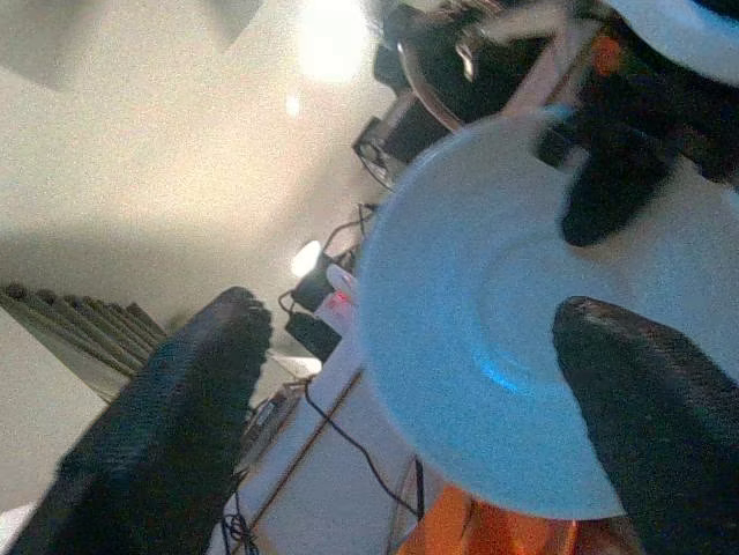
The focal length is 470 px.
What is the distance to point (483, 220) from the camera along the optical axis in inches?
9.24

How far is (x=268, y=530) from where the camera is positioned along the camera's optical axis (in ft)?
1.952

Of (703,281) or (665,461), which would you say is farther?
(703,281)

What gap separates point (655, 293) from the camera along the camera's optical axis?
215mm

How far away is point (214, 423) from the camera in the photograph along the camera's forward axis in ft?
0.247

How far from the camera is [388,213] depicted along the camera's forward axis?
0.732ft

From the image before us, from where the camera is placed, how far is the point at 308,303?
74.8 centimetres

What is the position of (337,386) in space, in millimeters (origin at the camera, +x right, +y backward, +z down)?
(-47, -605, 131)

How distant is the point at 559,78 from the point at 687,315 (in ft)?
1.671

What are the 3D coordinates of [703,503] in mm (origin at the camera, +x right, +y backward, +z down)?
(44, -61, 29)

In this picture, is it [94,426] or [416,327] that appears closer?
[94,426]

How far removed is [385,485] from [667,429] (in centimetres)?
54.7

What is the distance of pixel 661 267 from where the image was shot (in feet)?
0.694

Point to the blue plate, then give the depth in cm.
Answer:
(508, 348), 23.7 cm

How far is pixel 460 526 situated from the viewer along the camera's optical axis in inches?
17.04

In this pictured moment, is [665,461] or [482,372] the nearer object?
[665,461]

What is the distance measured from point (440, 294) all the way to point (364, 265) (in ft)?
0.144

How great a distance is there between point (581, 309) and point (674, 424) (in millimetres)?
32
